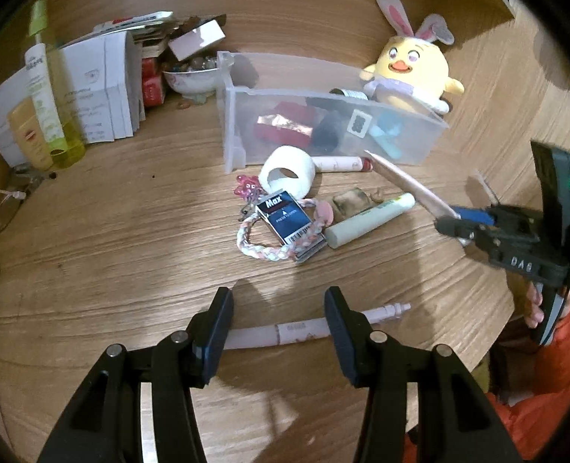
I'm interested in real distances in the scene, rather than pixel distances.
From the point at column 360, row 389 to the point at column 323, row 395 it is one inch.
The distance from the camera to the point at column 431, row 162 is eleven inches.
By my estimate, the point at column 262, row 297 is five inches from the camera.
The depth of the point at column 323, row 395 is four inches.
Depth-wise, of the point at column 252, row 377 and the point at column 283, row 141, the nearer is the point at column 252, row 377.
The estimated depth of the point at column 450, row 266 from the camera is seven inches.
